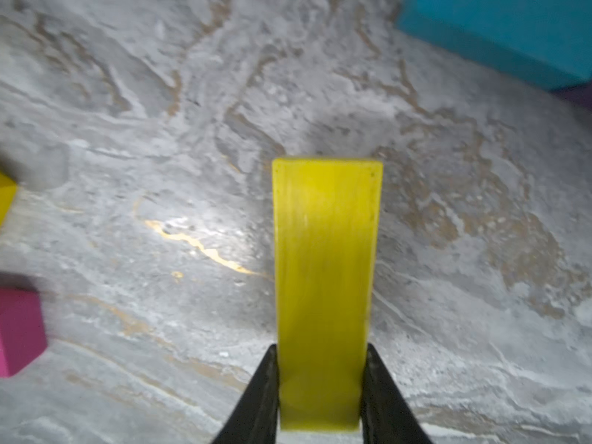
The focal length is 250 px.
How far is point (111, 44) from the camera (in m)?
0.082
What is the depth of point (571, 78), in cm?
8.0
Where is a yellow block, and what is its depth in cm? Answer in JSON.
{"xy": [325, 191], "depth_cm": 6.9}
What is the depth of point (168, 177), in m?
0.094
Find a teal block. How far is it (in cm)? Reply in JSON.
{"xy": [542, 40], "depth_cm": 7.5}
